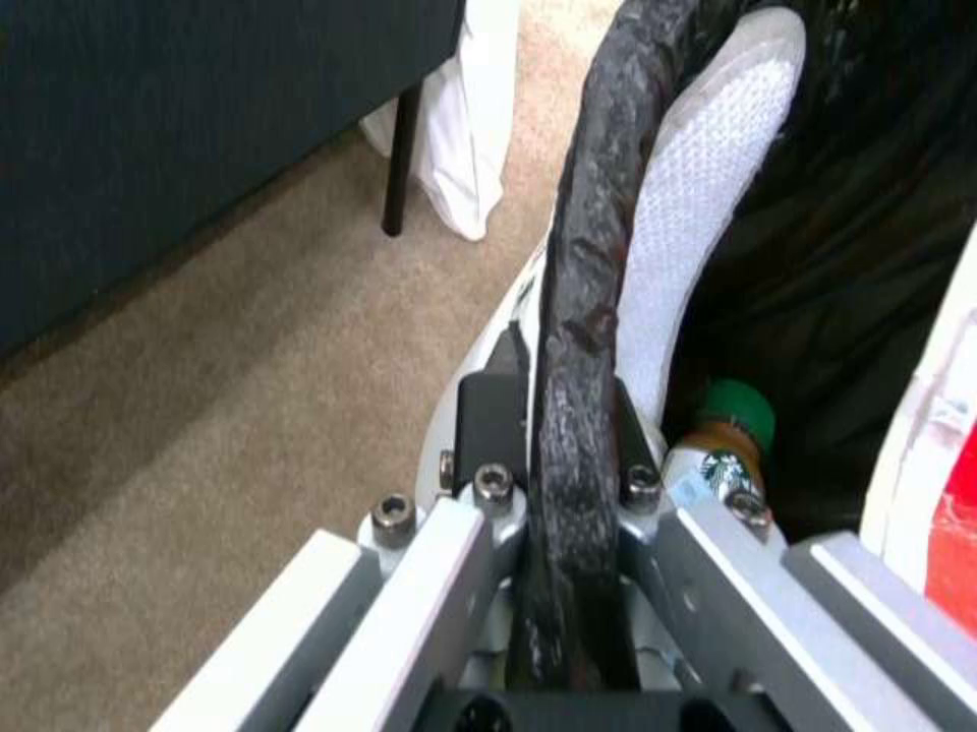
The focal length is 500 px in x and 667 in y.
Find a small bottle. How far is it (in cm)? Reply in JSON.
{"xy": [731, 438], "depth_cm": 24.9}
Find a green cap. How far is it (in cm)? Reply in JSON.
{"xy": [734, 403], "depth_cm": 25.8}
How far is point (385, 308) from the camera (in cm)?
58.3
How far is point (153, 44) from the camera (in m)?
0.245
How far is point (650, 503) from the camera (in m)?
0.096
